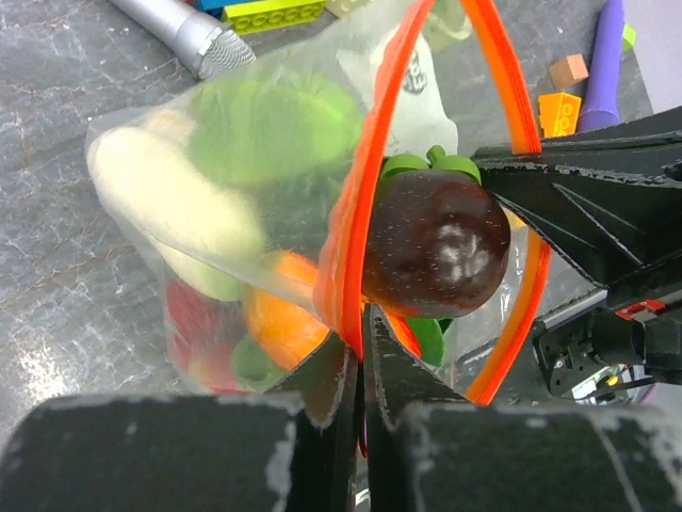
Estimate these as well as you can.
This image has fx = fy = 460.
Relative to the camera, point x=26, y=390 sits at a depth of 31.9 cm.
The camera depth at point x=50, y=111 is 34.7 cm.
The Euclidean distance from point x=50, y=111 to point x=544, y=353 measures 50.2 cm.
In this image, the depth of point x=648, y=21 is roughly 64.1 cm.
